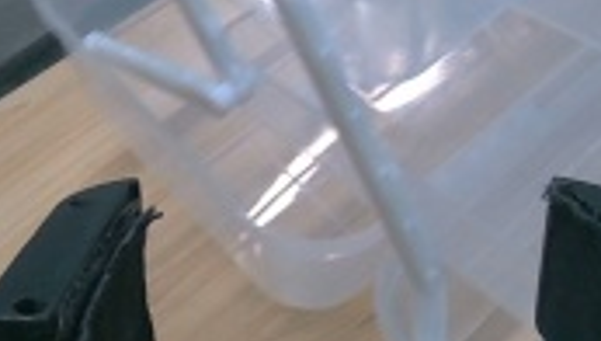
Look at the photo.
> Looking at this photo, what's the depth of the surface at column 276, row 168?
The image puts the surface at column 276, row 168 at a depth of 39.6 centimetres.
> Where along the depth axis is the surface at column 512, row 234, counting from the camera?
From the lens, the surface at column 512, row 234 is about 35.2 centimetres away.
> Find the depth of the surface at column 397, row 175.
The camera's distance to the surface at column 397, row 175 comes out to 19.6 centimetres.
> Guess how far the surface at column 220, row 255 is from the lens.
The surface at column 220, row 255 sits 36.4 centimetres from the camera.
> Determine whether the surface at column 338, row 172 is positioned at a distance of less than 22 centimetres from the camera. Yes or no?
No
> Given 90 centimetres, is the surface at column 467, row 113 nearer the camera than that? Yes or no?
Yes
> How far from the camera would you say the surface at column 12, row 168 is?
In camera coordinates, the surface at column 12, row 168 has a depth of 41.7 centimetres.
> Checking: how far is the surface at column 338, row 172 from the surface at column 512, row 234?
The distance of the surface at column 338, row 172 from the surface at column 512, row 234 is about 9.1 centimetres.
